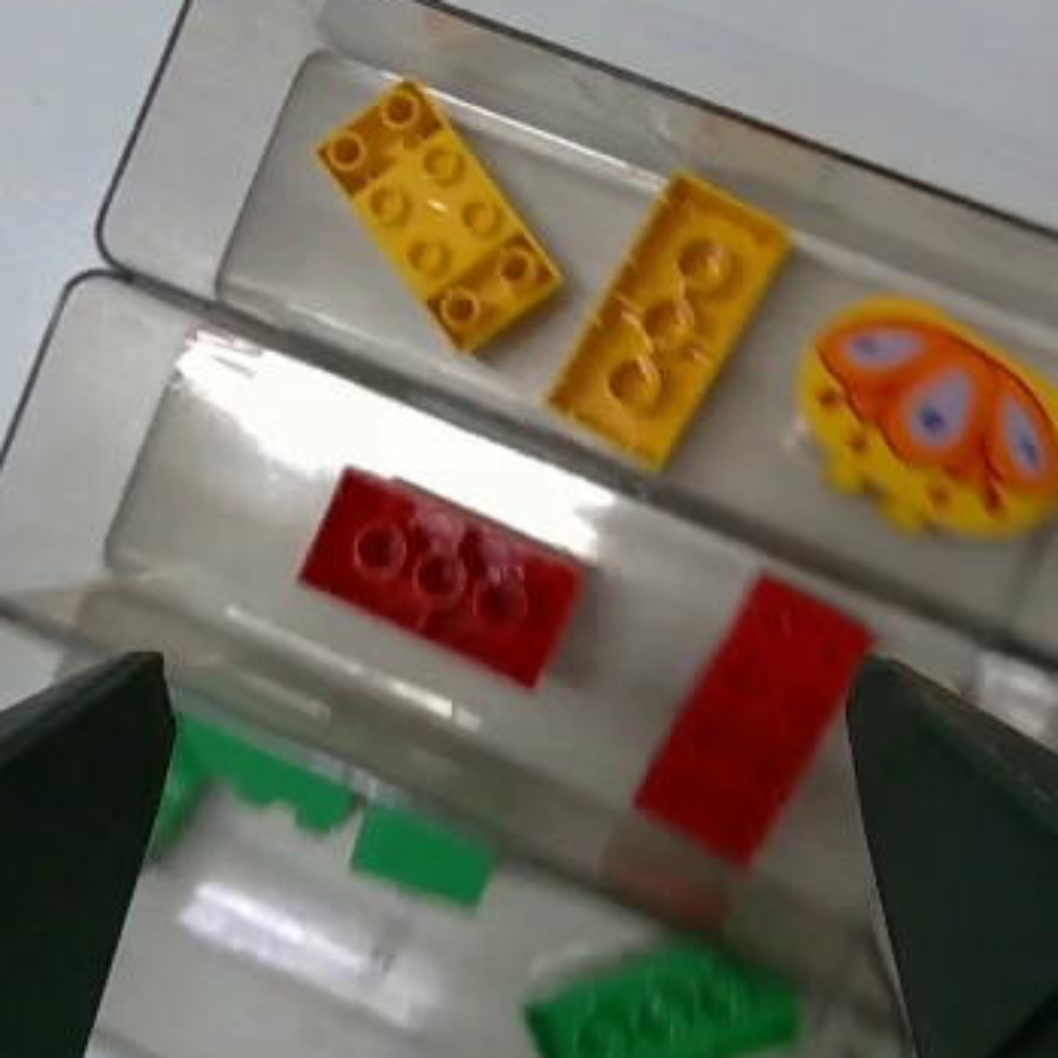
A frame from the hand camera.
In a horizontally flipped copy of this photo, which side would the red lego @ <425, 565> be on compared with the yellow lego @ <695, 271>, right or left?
Right

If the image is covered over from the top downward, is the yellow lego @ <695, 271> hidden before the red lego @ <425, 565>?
Yes

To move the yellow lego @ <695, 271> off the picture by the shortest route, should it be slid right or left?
Right

